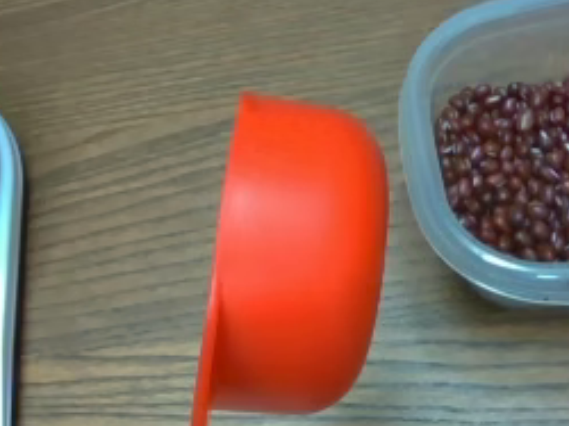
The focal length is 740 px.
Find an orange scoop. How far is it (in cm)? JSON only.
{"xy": [303, 197], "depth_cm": 12.3}
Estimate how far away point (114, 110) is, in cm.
38.5
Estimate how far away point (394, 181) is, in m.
0.332
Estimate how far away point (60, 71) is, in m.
0.405
